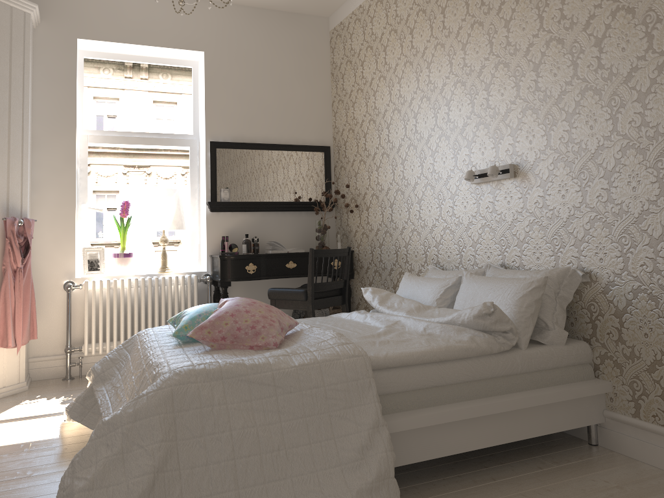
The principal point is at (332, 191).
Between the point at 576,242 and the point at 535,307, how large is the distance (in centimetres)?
38

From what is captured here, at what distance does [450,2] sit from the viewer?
3.45 metres

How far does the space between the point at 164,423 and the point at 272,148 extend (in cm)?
331

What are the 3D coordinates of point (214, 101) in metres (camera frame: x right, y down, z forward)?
(-0.96, -0.73, 4.67)

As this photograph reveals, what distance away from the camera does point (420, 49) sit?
3763mm

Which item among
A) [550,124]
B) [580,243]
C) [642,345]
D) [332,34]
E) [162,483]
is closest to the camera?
[162,483]

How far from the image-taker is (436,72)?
3590mm

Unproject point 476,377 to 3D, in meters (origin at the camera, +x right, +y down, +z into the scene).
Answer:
(0.57, 0.73, 2.23)

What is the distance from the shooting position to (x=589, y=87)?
2505 mm

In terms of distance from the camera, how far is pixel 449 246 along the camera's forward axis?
3449 millimetres

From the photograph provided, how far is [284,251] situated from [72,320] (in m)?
1.60

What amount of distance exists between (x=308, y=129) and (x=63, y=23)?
2068 millimetres

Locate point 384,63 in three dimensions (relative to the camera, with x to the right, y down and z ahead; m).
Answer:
(0.39, -0.94, 4.21)

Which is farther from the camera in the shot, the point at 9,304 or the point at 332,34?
the point at 332,34

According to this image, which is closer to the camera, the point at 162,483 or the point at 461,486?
the point at 162,483

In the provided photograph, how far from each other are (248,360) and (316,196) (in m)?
3.08

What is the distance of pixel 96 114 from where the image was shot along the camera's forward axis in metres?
4.57

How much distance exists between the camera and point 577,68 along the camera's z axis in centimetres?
257

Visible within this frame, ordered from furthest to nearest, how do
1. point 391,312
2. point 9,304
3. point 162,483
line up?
point 9,304 > point 391,312 > point 162,483

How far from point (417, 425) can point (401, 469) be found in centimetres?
36

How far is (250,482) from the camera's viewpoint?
66.5 inches

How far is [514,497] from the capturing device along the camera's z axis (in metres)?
1.98

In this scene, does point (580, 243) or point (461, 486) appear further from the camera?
point (580, 243)
